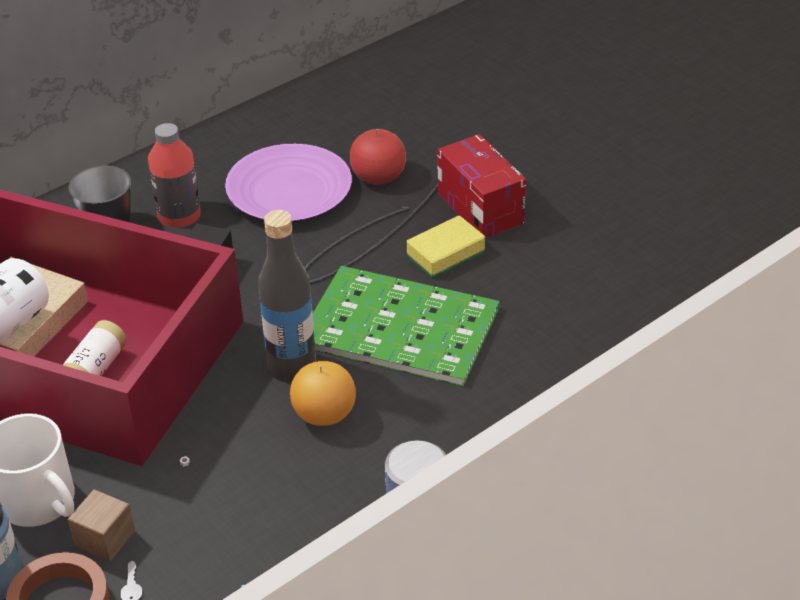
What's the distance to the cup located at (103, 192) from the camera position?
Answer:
6.5 feet
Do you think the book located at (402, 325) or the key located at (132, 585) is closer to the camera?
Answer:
the key
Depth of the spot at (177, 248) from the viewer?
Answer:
5.9 feet
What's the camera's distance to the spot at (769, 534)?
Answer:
6.2 feet
